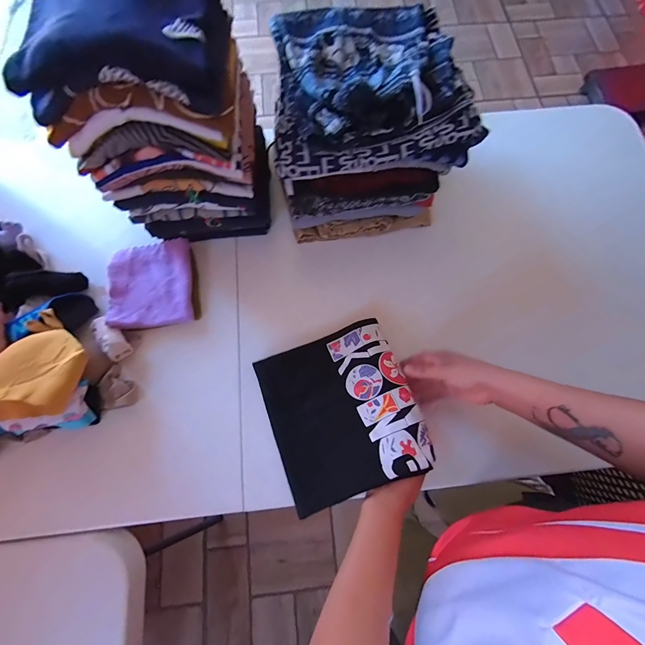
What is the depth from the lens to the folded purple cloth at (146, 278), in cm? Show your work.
Edge pixels: (108, 281), (195, 281)
Real size parallel to the image plane: about 15.9 cm
Apparent size = 195 - 108 = 87 px
Focal length: about 310 px
Depth = focal length * real size / apparent size = 310 * 15.9 / 87 = 56.7 cm
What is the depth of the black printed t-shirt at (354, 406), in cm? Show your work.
Edge pixels: (313, 341), (368, 491)
Real size parallel to the image plane: about 24.8 cm
Apparent size = sqrt((368 - 313)^2 + (491 - 341)^2) = 160 px
Depth = focal length * real size / apparent size = 310 * 24.8 / 160 = 48.0 cm
